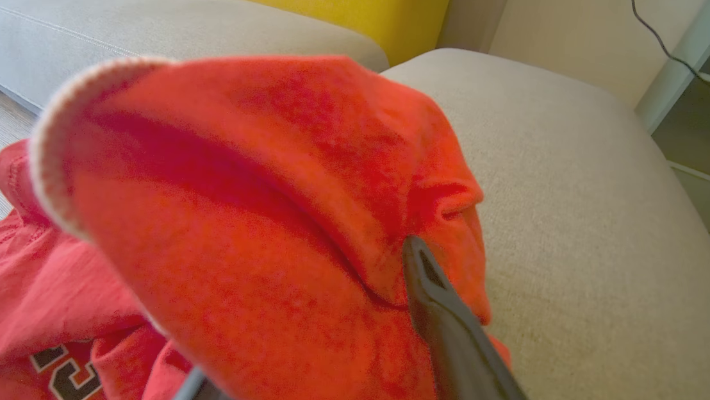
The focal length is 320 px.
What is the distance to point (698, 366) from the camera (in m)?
0.155

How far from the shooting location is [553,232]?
221 mm

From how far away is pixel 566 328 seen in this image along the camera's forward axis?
0.162 metres

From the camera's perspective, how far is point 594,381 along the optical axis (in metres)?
0.142

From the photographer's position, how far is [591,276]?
0.195 m

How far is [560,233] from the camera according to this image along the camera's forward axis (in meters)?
0.221

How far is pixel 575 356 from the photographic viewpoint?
0.150 meters

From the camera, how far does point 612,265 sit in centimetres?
20.5

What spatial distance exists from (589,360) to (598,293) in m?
0.052

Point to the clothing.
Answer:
(259, 221)

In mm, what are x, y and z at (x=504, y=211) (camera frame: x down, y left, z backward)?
(8, -107, -228)

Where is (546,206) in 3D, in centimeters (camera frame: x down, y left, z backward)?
(0.5, -14.4, -24.1)

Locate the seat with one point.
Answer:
[580,188]

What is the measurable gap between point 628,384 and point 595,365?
0.053 ft
